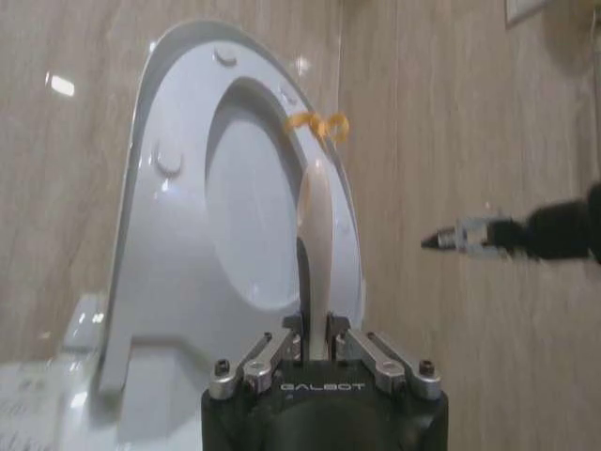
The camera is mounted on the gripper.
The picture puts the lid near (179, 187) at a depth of 36.6 cm.
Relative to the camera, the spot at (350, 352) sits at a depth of 15.3 cm.
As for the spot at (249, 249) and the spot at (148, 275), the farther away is the spot at (249, 249).
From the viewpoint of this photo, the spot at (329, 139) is 59.1 cm away.
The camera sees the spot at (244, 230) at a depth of 50.5 cm.
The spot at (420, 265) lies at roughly 77.9 cm from the camera.
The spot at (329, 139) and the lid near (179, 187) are 31.3 cm apart.
